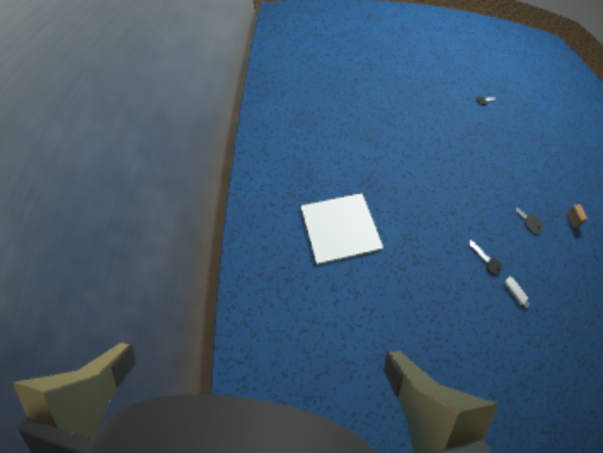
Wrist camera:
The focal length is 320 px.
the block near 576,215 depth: 0.343 m.
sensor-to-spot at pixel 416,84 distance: 0.506 m.
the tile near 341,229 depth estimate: 0.359 m.
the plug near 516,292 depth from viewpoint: 0.308 m.
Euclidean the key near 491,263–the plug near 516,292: 0.046 m.
